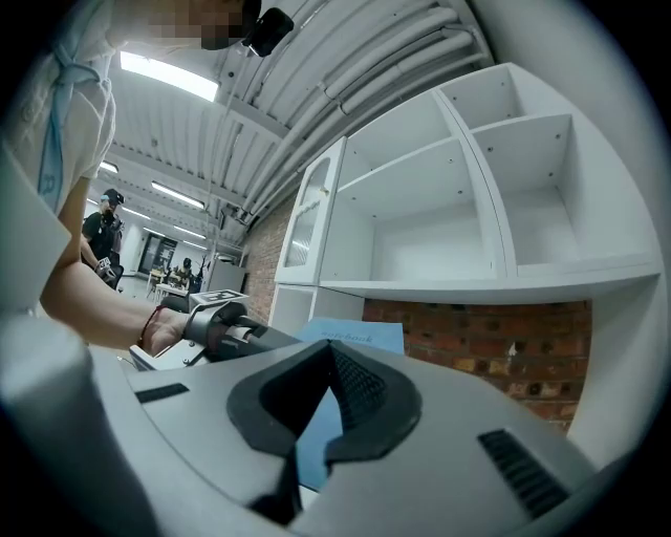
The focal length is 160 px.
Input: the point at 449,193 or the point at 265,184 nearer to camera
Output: point at 449,193
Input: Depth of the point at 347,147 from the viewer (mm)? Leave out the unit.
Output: 589
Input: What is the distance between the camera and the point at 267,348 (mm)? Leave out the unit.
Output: 131
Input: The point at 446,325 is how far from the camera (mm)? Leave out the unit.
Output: 412
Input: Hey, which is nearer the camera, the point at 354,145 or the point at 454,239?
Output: point at 454,239
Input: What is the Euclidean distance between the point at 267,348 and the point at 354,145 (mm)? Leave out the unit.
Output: 788
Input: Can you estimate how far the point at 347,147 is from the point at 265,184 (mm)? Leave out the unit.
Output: 1752
